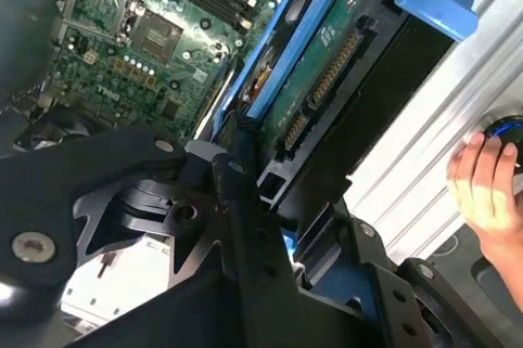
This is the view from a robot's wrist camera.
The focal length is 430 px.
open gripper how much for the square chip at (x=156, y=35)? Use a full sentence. The real-world width of the square chip at (x=156, y=35) is close to 1.7 inches.
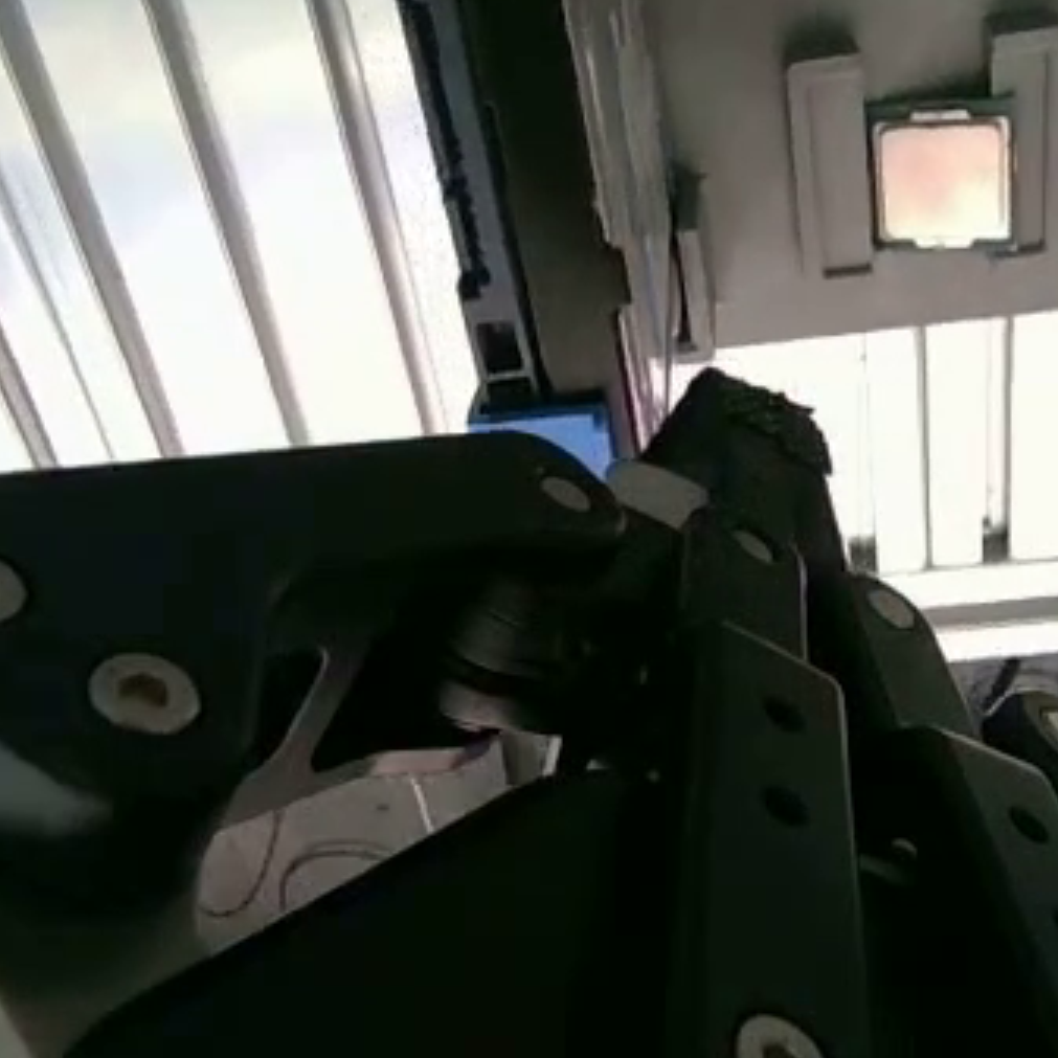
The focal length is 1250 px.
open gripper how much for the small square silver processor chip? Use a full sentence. The real-world width of the small square silver processor chip is close to 1.2 inches.
